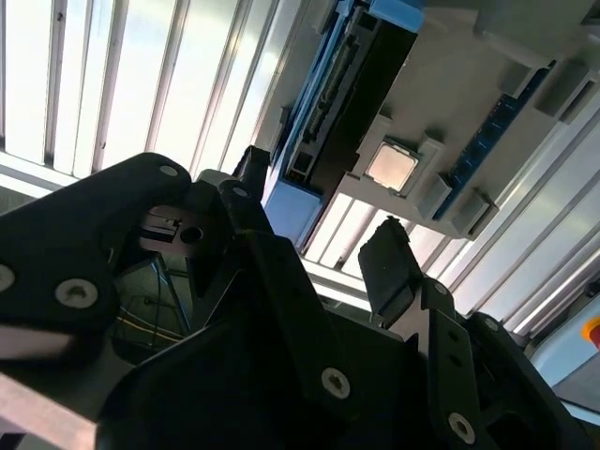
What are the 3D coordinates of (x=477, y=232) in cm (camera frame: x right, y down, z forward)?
(15.1, 0.8, 31.2)

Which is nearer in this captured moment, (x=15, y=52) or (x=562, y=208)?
(x=15, y=52)

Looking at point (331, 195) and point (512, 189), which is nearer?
point (331, 195)

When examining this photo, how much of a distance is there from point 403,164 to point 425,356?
23.0cm

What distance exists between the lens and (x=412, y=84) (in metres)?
0.271

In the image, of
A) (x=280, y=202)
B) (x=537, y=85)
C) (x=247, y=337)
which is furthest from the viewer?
(x=537, y=85)

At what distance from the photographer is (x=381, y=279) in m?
0.135

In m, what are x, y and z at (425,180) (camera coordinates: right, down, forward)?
(0.105, -0.036, 0.309)

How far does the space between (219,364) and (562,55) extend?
299mm

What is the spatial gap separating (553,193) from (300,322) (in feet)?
1.118

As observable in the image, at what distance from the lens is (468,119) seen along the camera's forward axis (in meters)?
0.284

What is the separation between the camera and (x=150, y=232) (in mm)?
98

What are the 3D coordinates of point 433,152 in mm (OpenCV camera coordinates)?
(106, -55, 290)

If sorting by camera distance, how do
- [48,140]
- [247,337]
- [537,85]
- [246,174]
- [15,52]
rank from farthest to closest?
[48,140] > [15,52] > [537,85] > [246,174] > [247,337]

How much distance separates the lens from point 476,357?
10.6 centimetres

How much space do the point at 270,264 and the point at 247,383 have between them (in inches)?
1.04

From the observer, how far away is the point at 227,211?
0.328 feet

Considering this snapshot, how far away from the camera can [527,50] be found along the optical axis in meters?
0.135

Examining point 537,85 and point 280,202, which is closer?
point 280,202

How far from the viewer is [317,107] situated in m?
0.140

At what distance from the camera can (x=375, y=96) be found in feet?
0.445

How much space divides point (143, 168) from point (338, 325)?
64 mm

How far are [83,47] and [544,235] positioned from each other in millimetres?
424
